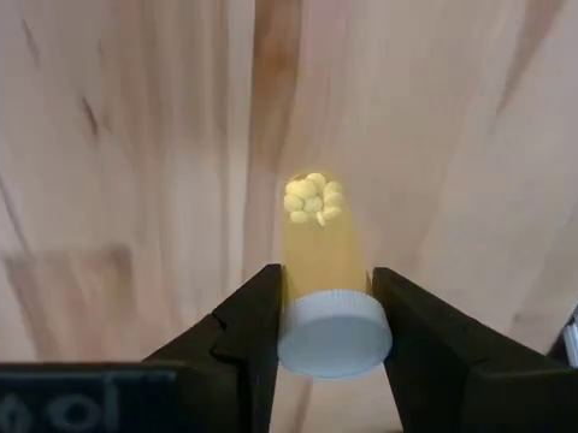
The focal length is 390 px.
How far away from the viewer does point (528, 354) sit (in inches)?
2.47

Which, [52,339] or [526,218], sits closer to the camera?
[52,339]

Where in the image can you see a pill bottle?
[326, 289]

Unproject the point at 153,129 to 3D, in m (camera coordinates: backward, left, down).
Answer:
(-0.131, 0.045, -0.029)

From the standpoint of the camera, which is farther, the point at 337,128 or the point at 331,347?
the point at 337,128

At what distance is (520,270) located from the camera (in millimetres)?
224

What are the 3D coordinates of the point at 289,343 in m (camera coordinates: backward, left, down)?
(-0.083, 0.000, 0.027)

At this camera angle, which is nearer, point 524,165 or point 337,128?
point 337,128

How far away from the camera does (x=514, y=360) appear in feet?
0.196

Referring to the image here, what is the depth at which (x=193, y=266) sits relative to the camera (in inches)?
6.39

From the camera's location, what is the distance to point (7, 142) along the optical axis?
121 mm

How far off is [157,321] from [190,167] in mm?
74

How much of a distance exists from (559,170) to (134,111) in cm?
19.7

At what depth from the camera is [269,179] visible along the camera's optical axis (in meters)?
0.152

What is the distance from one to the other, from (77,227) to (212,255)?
5.1 centimetres

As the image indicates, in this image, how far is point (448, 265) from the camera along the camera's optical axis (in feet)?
0.671

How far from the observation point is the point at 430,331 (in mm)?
71

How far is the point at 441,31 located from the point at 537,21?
4.2 cm
